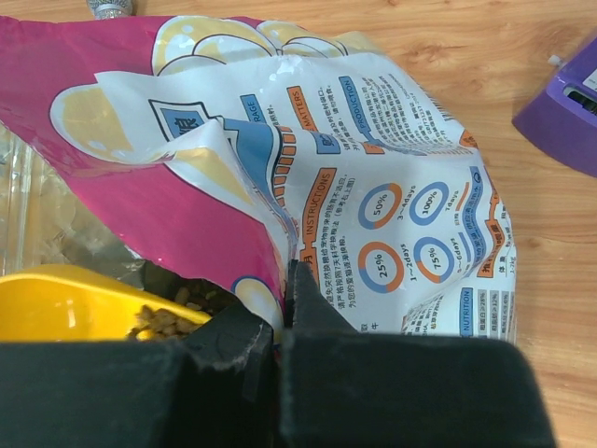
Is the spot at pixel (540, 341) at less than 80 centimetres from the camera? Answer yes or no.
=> yes
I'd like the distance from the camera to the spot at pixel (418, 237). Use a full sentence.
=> Looking through the camera, the spot at pixel (418, 237) is about 18.7 centimetres away.
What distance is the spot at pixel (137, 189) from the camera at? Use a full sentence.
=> The distance from the camera to the spot at pixel (137, 189) is 9.4 centimetres.
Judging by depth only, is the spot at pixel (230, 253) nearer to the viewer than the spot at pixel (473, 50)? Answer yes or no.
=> yes
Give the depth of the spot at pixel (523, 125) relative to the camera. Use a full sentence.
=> The estimated depth of the spot at pixel (523, 125) from the camera is 35.5 centimetres.
